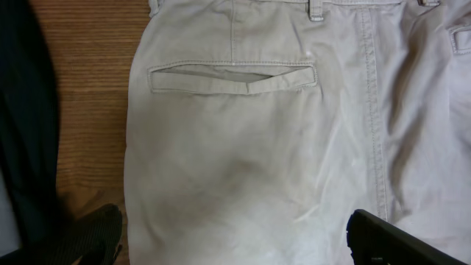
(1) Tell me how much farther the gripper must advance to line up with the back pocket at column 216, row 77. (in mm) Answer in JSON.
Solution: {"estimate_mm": 153}
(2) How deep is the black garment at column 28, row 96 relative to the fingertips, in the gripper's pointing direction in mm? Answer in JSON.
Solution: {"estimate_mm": 108}
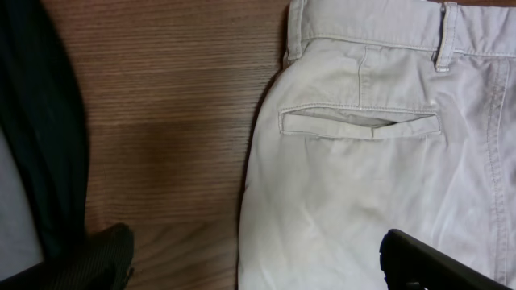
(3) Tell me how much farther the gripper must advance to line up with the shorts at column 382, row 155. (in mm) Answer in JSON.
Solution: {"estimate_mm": 132}
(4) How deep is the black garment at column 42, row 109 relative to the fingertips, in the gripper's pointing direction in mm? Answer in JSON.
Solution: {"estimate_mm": 110}
